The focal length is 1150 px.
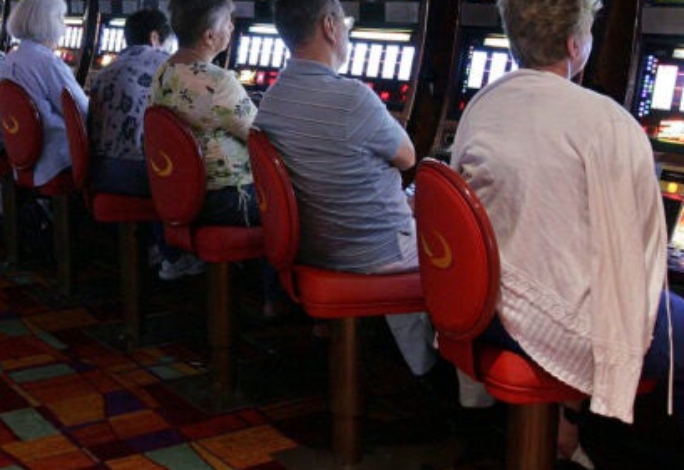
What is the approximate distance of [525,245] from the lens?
2429 millimetres

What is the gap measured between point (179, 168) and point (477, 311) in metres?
1.46

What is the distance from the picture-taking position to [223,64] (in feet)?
17.3

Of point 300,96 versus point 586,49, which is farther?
point 300,96

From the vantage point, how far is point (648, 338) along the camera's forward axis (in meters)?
2.40

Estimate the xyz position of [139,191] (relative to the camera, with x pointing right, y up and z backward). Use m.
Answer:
(-0.76, 0.16, -4.26)

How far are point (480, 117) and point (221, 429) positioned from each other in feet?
5.15

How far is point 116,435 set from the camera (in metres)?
3.57

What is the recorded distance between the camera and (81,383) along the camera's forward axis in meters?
4.01

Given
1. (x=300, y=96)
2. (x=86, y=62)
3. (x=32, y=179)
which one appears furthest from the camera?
(x=86, y=62)

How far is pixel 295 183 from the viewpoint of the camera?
3.10 metres

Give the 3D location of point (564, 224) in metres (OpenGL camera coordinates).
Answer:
(0.46, 0.02, -2.39)

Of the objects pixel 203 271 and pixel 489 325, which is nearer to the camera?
pixel 489 325

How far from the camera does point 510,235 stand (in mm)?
2444

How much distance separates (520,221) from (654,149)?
0.86 m

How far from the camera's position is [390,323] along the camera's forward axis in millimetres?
3417

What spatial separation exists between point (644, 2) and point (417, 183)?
1.13 m

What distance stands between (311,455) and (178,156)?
1.00 metres

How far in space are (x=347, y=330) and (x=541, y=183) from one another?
0.98 meters

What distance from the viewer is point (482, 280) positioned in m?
2.37

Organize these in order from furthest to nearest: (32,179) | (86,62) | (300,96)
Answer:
(86,62) > (32,179) > (300,96)

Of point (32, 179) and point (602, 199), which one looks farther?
point (32, 179)

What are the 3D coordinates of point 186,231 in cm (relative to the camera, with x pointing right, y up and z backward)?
(-51, 1, -373)
